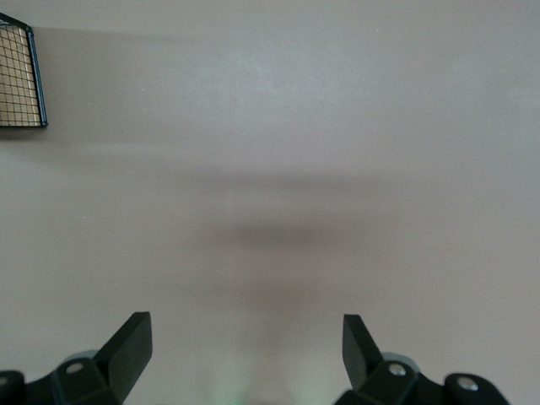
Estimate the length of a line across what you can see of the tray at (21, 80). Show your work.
Actual size ≈ 15.7 cm
Opposite edges: (23, 23), (23, 126)
Size in pixels = 126 - 23 = 103 px
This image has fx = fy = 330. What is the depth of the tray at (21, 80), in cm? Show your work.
Distance = focal length × actual size / size in pixels = 330 × 15.7 / 103 = 50.3 cm
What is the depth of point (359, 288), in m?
0.62
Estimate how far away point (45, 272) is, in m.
0.62
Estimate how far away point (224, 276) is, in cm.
61.7
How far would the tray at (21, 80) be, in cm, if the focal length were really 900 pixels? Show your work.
Distance = focal length × actual size / size in pixels = 900 × 15.7 / 103 = 137.2 cm
